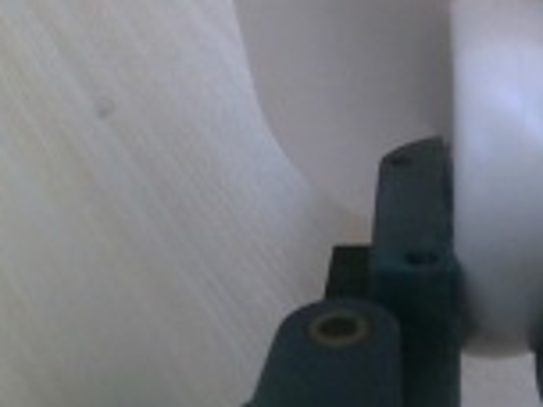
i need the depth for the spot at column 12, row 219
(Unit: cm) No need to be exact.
21 centimetres.
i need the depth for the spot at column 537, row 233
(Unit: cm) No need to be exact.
7 centimetres.
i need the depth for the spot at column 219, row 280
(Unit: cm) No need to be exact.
20 centimetres.
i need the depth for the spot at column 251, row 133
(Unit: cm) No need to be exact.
21 centimetres.
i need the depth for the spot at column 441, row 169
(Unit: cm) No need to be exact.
9 centimetres.
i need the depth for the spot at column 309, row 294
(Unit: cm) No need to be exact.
19 centimetres.
